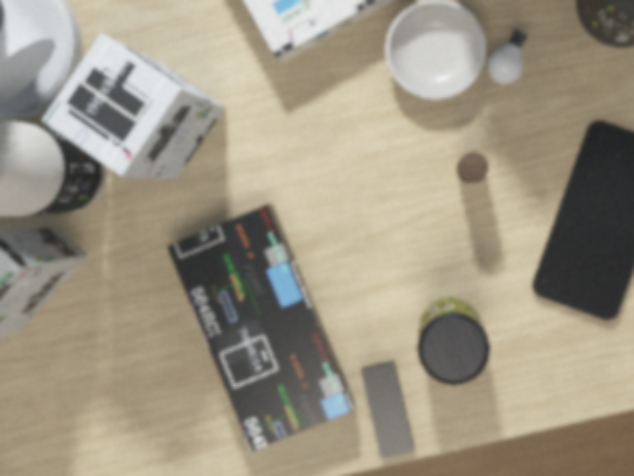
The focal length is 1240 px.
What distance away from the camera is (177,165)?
1.017 meters

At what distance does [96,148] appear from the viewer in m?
0.864

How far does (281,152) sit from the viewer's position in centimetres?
104.5

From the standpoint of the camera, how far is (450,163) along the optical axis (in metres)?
1.032

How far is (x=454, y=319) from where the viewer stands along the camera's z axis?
903 mm

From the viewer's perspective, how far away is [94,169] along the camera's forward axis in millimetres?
1017

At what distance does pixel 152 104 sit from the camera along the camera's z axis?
85.9cm

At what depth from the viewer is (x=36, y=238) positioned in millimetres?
984

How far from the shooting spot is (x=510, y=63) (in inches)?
39.23
